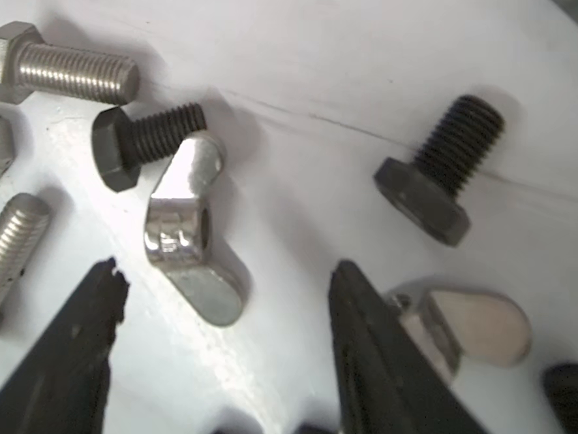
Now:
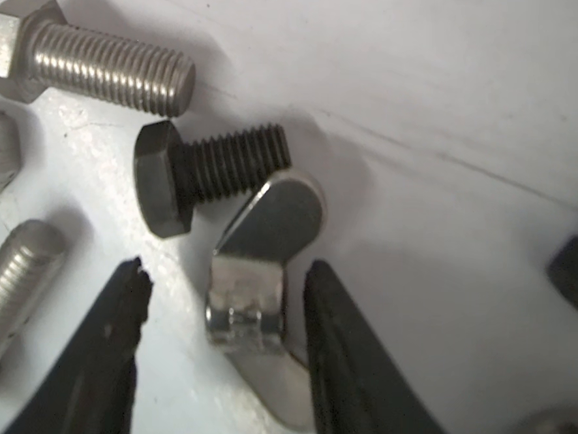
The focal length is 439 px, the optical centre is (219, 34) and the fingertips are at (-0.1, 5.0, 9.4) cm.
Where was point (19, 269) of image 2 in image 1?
[16, 227]
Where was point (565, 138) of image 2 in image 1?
[392, 95]
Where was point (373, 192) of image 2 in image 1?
[266, 146]
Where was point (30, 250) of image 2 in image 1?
[23, 213]
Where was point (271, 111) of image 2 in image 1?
[194, 95]
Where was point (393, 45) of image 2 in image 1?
[276, 40]
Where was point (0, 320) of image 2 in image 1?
[3, 267]
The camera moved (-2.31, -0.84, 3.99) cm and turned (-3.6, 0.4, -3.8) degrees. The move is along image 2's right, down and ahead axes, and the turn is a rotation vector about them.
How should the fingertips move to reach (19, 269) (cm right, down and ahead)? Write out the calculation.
In image 1: (16, 227)
Lens distortion: small
Corrected for the turn = (16, 227) rotated by (3.6, -0.4, 3.8) degrees = (6, 182)
Parallax in y = 182 − 269 = -87 px
Pixels from centre = 182 − 34 = 148 px
Depth = (focal length × move down − pixels from centre × move ahead) ÷ parallax = (439 × (-0.84) − 148 × 3.99) ÷ (-87) = (-368.76 − 590.52) ÷ (-87) = -959.28 ÷ (-87) = 11.0 cm
Right of the camera ≈ -5.0 cm
Down from the camera ≈ 5.5 cm
Offset = (right, down, depth) − fingertips = (-5.0, 5.5, 11.0) − (-0.1, 5.0, 9.4) = (-4.9, 0.5, 1.6) cm
Between the fingers? maybe
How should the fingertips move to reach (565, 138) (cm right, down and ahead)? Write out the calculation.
In image 1: (392, 95)
Lens distortion: small
Corrected for the turn = (392, 95) rotated by (3.6, -0.4, 3.8) degrees = (384, 78)
Parallax in x = 384 − 565 = -181 px
Pixels from centre = 384 − 219 = 165 px
Depth = (focal length × move right − pixels from centre × move ahead) ÷ parallax = (439 × (-2.31) − 165 × 3.99) ÷ (-181) = (-1014.09 − 658.35) ÷ (-181) = -1672.44 ÷ (-181) = 9.2 cm
Right of the camera = (x − centre x) × depth ÷ focal length = (565 − 219) × 9.2 ÷ 439 = 7.3 cm
Down from the camera = (y − centre y) × depth ÷ focal length = (138 − 34) × 9.2 ÷ 439 = 2.2 cm
Offset = (right, down, depth) − fingertips = (7.3, 2.2, 9.2) − (-0.1, 5.0, 9.4) = (7.4, -2.8, -0.2) cm
Between the fingers? no
